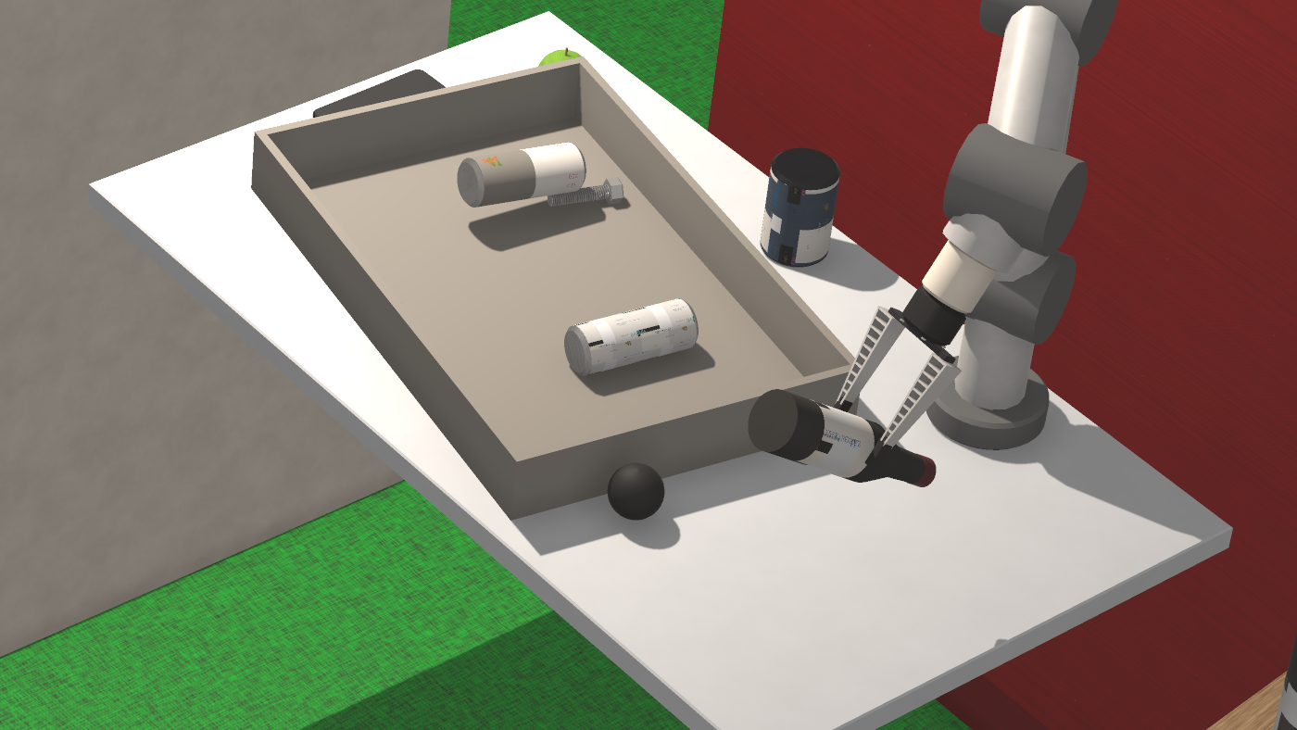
What's the range from the camera to the can at <631, 336>? Use m.

4.70 m.

I need to know which of the point at <763, 446> and the bolt at <591, 194> is farther from the camera.

The bolt at <591, 194>.

How far is the bolt at <591, 194> located from the can at <631, 336>? Use m.

0.29 m.

